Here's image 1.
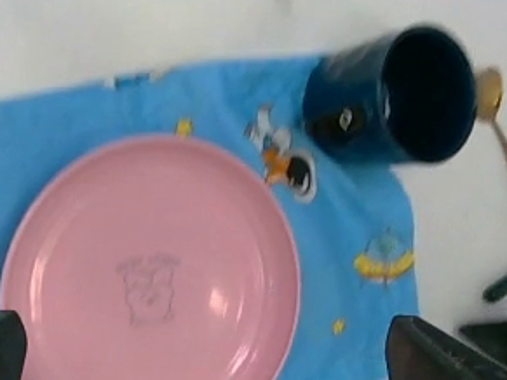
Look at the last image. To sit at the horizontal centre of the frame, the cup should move left.
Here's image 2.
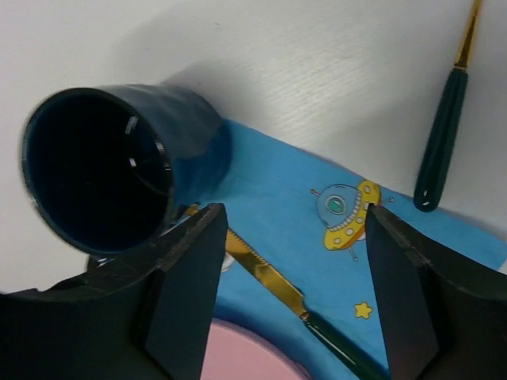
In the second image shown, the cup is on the left.
